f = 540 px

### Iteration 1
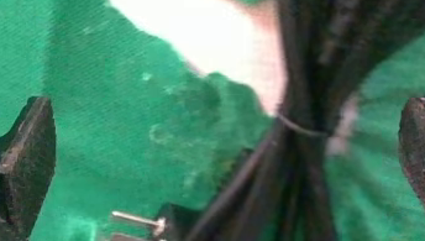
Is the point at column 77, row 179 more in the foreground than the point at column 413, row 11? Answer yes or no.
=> no

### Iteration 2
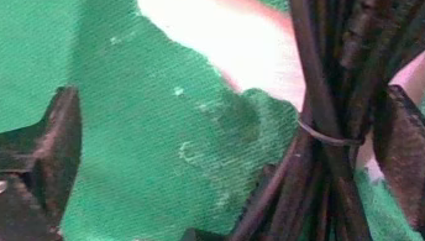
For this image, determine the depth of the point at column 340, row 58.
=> Approximately 144 mm.
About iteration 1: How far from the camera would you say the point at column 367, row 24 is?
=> Depth: 150 mm.

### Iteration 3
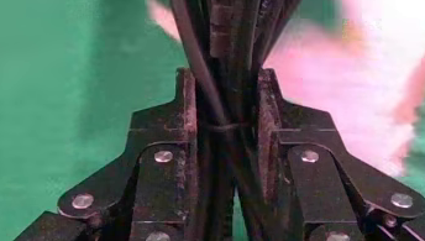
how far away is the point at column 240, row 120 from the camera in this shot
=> That's 156 mm.
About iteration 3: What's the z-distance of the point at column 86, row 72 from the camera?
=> Close to 209 mm.
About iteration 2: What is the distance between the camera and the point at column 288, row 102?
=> Looks like 166 mm.
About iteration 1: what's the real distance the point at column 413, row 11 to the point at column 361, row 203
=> Roughly 67 mm.
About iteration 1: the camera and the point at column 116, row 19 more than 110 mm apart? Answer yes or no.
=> yes
